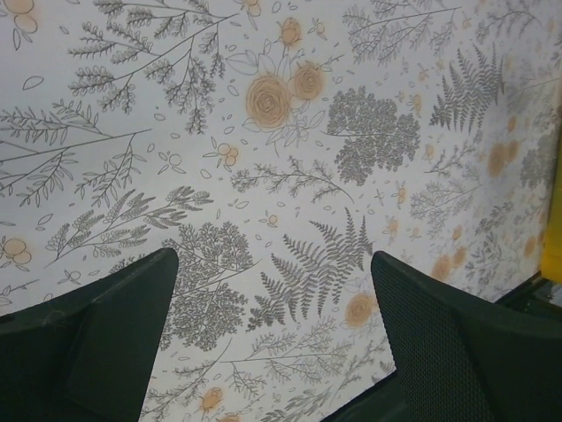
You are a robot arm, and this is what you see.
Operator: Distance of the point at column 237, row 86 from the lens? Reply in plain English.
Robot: I'd estimate 25.0 cm.
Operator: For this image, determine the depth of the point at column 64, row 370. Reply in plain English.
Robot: Its depth is about 7.1 cm.
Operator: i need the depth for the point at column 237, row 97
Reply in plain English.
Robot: Maybe 25.2 cm.
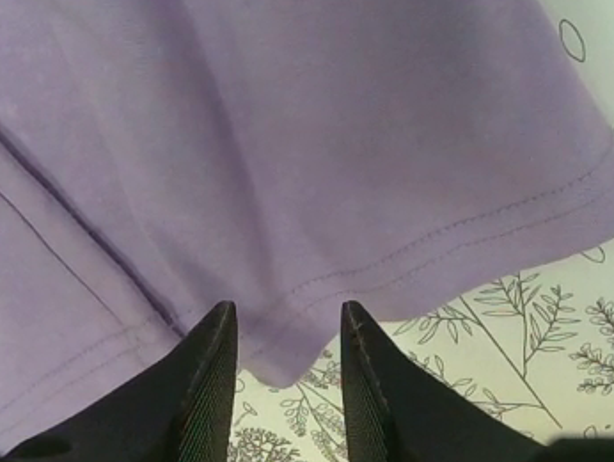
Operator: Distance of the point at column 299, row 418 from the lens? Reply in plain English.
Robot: I'd estimate 23.0 cm.
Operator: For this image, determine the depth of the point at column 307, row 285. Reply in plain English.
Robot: Its depth is about 19.9 cm.
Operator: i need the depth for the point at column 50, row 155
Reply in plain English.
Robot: Maybe 18.9 cm.
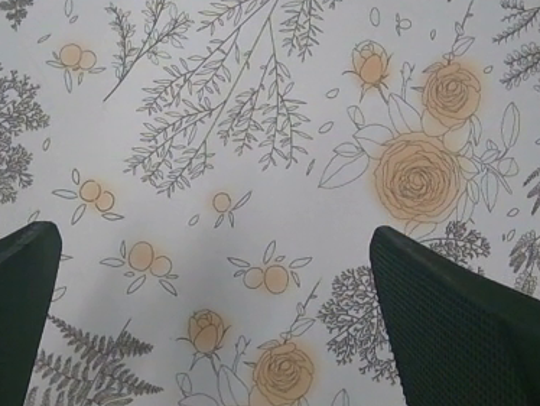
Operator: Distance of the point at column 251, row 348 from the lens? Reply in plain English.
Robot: I'd estimate 25.7 cm.
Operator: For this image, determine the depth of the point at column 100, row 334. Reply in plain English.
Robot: Its depth is about 24.9 cm.
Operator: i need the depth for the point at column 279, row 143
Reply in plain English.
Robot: Maybe 25.4 cm.
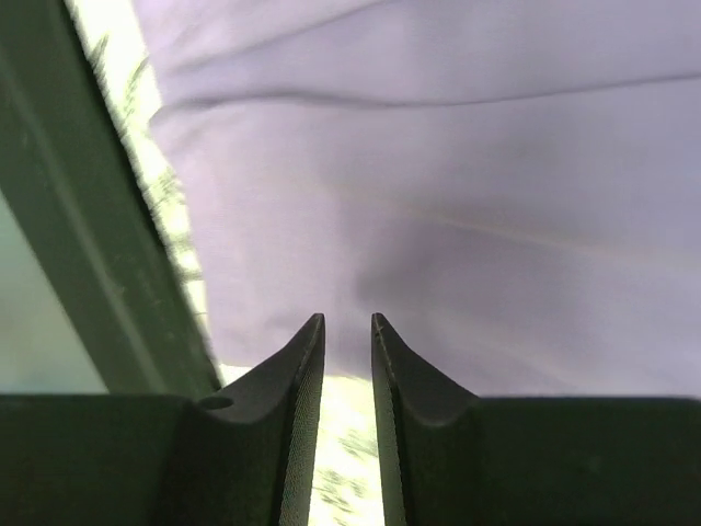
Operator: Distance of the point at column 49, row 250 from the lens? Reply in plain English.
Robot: I'd estimate 27.0 cm.
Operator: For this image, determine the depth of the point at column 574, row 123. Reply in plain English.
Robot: Its depth is about 11.4 cm.
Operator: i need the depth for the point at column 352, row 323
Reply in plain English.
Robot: Maybe 18.0 cm.
